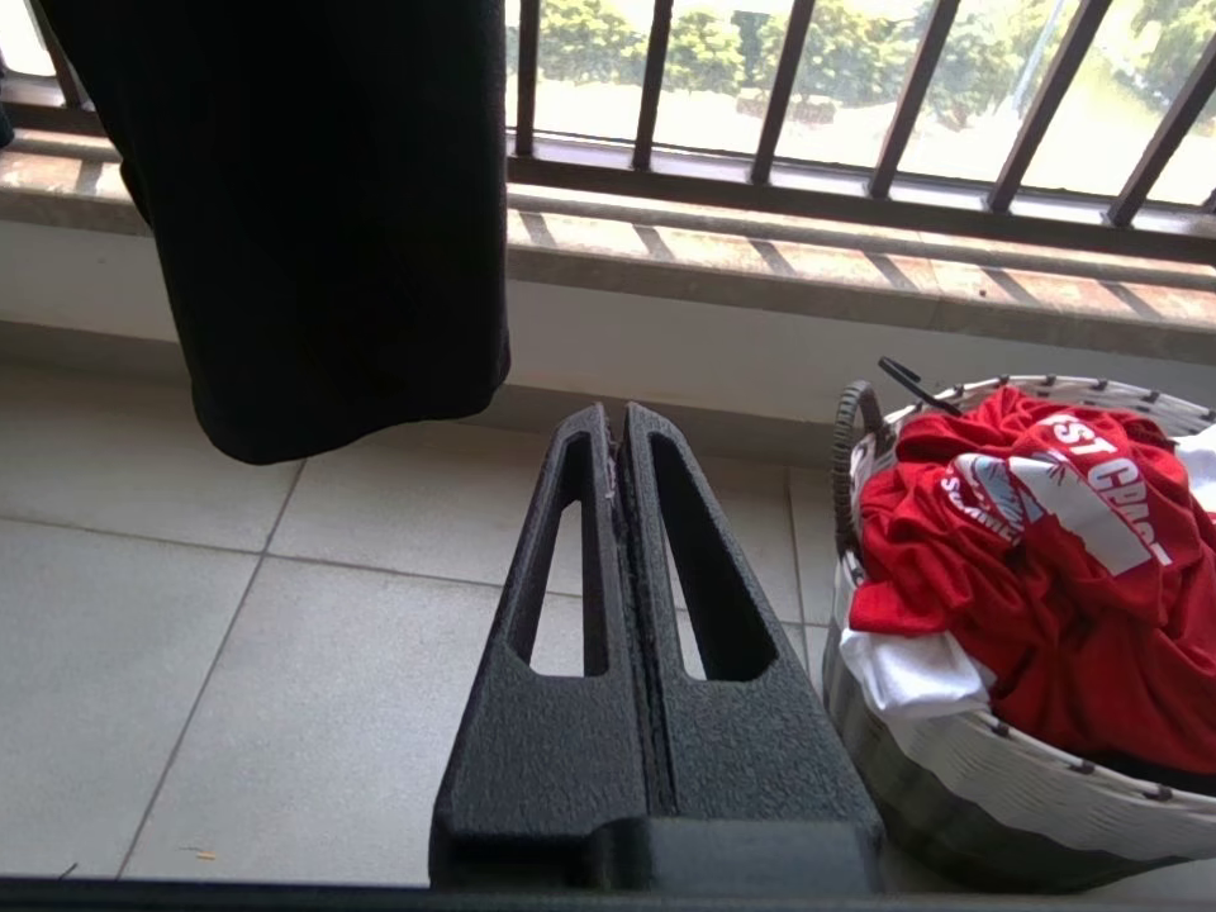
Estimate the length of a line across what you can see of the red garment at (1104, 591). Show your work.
Actual size ≈ 17.9 cm
Edges: (1021, 727), (1181, 465)
Size in the image = sqrt((1181 - 1021)^2 + (727 - 465)^2) = 307 px
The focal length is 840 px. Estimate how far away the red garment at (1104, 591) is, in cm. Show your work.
Depth = focal length * actual size / size in the image = 840 * 17.9 / 307 = 49.0 cm
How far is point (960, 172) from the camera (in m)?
0.90
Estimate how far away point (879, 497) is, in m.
0.57
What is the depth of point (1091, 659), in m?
0.47
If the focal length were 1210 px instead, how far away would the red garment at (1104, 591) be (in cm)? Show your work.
Depth = focal length * actual size / size in the image = 1210 * 17.9 / 307 = 70.6 cm
